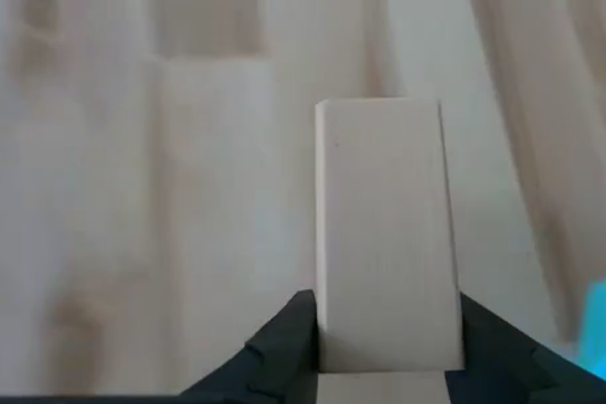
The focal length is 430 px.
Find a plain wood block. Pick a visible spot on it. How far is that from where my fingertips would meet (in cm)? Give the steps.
Where the fingertips would meet: at (381, 315), depth: about 11.0 cm
Plain wood block: at (390, 322), depth: about 8.1 cm
Forward = object depth - fingertip depth = 8.1 - 11.0 = -2.9 cm
Right of the fingertips: about -0.1 cm
Down from the fingertips: about -0.4 cm
Straight-line distance = sqrt(forward^2 + right^2 + down^2) = sqrt((-2.9)^2 + (-0.1)^2 + (-0.4)^2) = 2.9 cm
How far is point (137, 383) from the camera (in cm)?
12.5
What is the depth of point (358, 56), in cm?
16.2
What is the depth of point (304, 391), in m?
0.08
